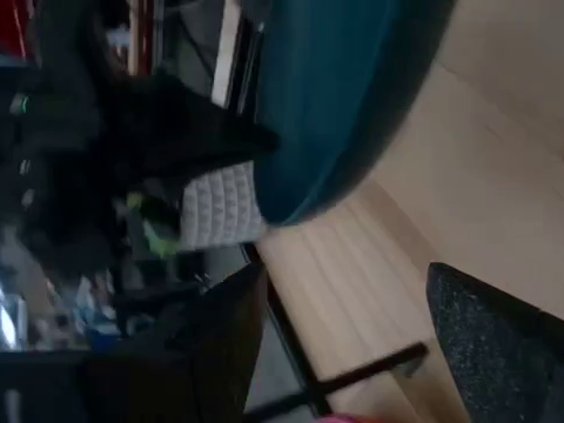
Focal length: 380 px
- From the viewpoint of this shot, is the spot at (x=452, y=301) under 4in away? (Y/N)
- Y.
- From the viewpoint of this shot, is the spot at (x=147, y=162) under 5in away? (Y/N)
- N.
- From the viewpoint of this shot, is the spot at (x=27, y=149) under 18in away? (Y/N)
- Y.
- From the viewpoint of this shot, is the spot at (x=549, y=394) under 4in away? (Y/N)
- Y.
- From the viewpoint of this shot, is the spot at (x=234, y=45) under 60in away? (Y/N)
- Y.
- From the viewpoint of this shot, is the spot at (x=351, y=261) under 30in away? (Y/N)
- Y.
